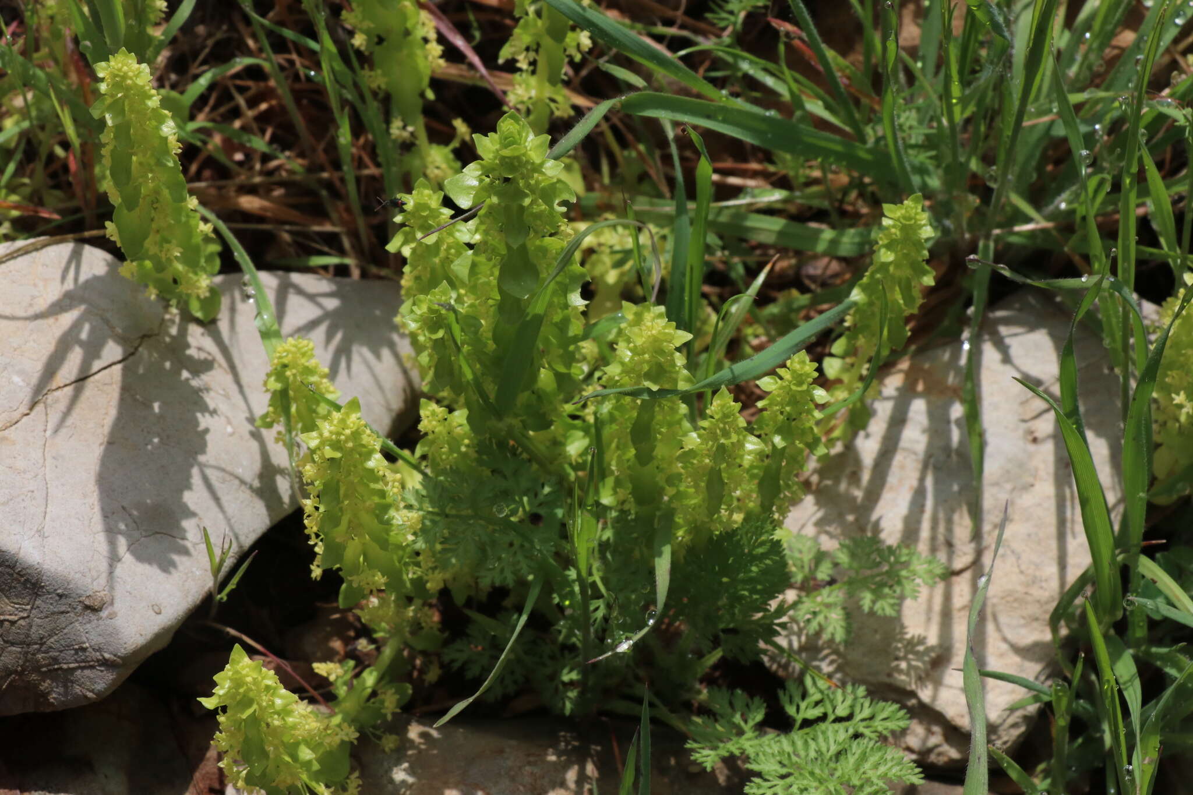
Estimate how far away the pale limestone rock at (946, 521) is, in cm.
77.7
